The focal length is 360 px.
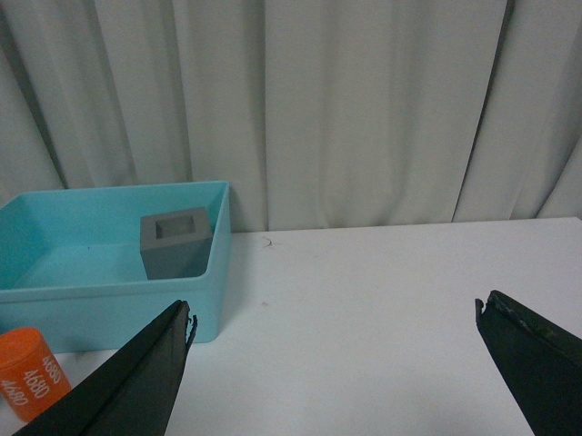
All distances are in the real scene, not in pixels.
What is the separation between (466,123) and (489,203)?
0.17 m

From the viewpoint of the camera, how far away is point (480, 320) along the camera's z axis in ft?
0.34

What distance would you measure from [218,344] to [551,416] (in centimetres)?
37.9

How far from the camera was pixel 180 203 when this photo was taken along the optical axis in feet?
1.85

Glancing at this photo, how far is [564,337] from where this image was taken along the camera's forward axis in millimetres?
77

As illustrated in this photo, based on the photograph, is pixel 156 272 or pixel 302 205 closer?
pixel 156 272

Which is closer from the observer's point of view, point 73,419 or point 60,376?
point 73,419

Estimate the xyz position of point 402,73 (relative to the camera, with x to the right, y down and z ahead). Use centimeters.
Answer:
(15.1, -20.4, 49.2)

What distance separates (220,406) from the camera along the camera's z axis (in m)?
0.35

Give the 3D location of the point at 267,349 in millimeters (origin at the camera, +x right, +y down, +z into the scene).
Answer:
(-27, 144, 410)

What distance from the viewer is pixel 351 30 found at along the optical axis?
456 millimetres

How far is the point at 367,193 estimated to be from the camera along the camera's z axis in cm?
59.5

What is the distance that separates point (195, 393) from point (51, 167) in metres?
0.41

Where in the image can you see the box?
(108,310)

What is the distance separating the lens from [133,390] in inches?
2.82

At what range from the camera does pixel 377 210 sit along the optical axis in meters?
0.62

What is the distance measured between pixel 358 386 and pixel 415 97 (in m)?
0.38

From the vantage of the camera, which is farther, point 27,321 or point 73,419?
point 27,321
